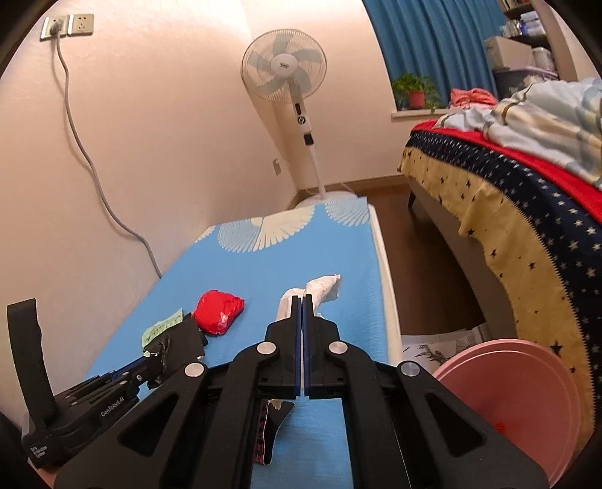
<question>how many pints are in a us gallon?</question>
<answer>8 pints</answer>
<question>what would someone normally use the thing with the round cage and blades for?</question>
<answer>blowing air to cool people down</answer>
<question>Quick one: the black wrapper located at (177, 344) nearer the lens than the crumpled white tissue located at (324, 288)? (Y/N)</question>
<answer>N</answer>
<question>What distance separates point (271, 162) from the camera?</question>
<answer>1.206 m</answer>
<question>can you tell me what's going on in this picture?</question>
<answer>it's a bedroom seen past a black gripper, with a few crumpled bits of litter on a blue-covered table, a pink bin beside it, and a bed on the right.</answer>
